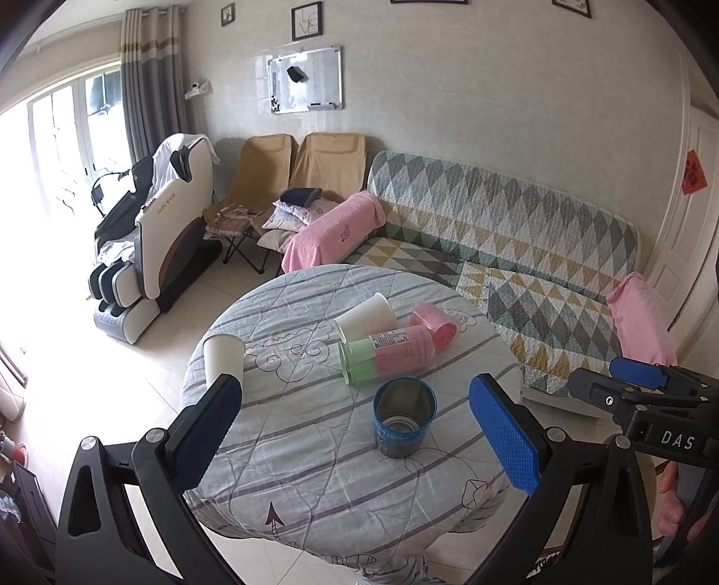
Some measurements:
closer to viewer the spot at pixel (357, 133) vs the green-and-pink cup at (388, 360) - the green-and-pink cup at (388, 360)
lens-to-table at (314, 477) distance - 28.7 centimeters
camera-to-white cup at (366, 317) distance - 43.8 centimeters
